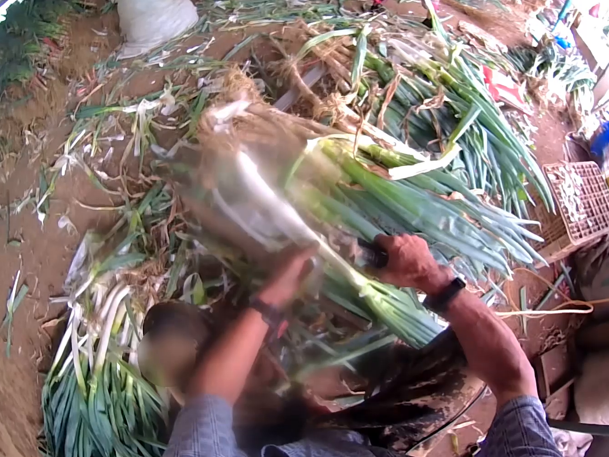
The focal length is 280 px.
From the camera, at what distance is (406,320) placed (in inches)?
22.26

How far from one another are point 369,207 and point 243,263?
48.5 cm

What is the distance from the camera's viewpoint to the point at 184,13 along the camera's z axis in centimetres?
132.3

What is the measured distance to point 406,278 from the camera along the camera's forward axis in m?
0.425

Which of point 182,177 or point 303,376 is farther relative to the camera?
point 182,177

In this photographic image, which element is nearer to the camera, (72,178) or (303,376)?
(303,376)

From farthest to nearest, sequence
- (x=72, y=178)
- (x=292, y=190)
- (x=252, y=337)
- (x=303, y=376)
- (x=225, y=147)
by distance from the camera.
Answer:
(x=72, y=178) > (x=303, y=376) > (x=292, y=190) > (x=225, y=147) > (x=252, y=337)

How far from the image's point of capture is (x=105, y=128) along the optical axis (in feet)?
3.603

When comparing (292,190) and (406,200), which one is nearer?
(406,200)

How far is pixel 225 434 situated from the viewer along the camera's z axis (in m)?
0.255

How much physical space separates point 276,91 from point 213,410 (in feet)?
4.155

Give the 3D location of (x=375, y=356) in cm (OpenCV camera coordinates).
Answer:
(21.3, 38.9, 76.6)

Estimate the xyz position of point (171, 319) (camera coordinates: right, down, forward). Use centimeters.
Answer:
(-21.2, 15.1, 40.0)

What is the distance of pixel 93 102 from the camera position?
1141 millimetres

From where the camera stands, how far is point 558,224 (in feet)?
2.411

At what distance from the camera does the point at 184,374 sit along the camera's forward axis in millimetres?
369

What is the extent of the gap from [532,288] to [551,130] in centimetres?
104.0

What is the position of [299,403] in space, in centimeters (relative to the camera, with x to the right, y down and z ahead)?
(-1.0, 37.8, 51.6)

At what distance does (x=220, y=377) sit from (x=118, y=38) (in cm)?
208.1

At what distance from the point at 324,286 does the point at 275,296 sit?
12.2cm

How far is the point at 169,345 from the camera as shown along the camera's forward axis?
0.385 metres

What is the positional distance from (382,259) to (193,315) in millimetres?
321

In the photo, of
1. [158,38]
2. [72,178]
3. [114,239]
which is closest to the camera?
[114,239]
